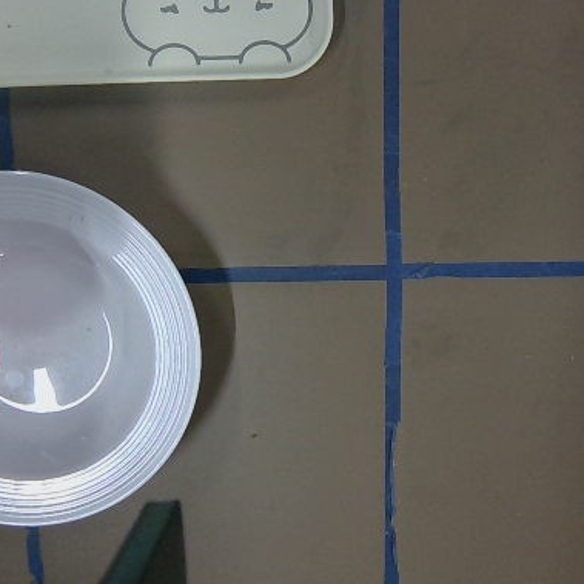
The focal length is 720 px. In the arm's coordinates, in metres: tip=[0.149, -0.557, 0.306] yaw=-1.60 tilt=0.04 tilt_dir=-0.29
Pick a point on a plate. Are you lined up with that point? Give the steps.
Plate: at (82, 299)
Where the gripper would land: (358, 309)
Error right in the image ≈ -0.177 m
Error up in the image ≈ 0.010 m
Image right, in the arm's axes = (cos(yaw), sin(yaw)) = (cos(-1.60), sin(-1.60)) = (-0.029, -1.000)
Image up, in the arm's axes = (-sin(yaw), cos(yaw)) = (1.000, -0.029)
Move = error right · image right + error up · image up = -0.177 · (-0.029, -1.000) + 0.010 · (1.000, -0.029) = (0.015, 0.177) m
New position = tip + move = (0.149, -0.557) + (0.015, 0.177) = (0.164, -0.380) m
Distance to move = √(0.015² + 0.177²) = 0.178 m
Lined up (within 0.02 m)? 0.178 ≥ 0.02, so no
